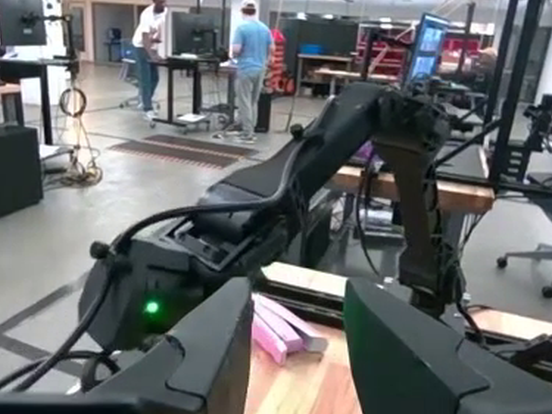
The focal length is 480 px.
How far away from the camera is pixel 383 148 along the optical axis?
0.47 m

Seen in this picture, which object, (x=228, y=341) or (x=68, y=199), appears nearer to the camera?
(x=228, y=341)

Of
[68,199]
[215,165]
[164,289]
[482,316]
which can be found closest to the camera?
[164,289]

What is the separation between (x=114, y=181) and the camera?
4.30 m

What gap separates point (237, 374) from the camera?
7.8 cm

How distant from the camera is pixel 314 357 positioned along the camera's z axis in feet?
2.33

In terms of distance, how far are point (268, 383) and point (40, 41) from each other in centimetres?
416.4

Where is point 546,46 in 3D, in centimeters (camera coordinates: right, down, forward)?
(271.3, -160.7, 486.2)

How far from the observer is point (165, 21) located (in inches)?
217.98

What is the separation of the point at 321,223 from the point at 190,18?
4.03 m

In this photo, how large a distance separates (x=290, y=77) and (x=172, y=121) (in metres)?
1.65

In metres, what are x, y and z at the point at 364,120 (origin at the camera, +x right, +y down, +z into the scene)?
(0.078, -0.077, 0.429)

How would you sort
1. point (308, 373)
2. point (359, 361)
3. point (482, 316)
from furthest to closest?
point (482, 316), point (308, 373), point (359, 361)

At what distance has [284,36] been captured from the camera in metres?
5.53

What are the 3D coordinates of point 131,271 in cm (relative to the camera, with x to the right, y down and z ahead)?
(-10.6, 4.7, 34.4)

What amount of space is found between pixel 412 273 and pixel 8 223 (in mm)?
3304

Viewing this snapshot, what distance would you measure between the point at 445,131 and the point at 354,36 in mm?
5321

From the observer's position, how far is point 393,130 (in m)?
0.45

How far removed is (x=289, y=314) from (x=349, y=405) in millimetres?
185

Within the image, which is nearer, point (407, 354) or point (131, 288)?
point (407, 354)

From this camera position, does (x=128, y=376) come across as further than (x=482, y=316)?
No

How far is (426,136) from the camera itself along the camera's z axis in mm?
447

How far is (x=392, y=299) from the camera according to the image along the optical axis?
0.297 feet
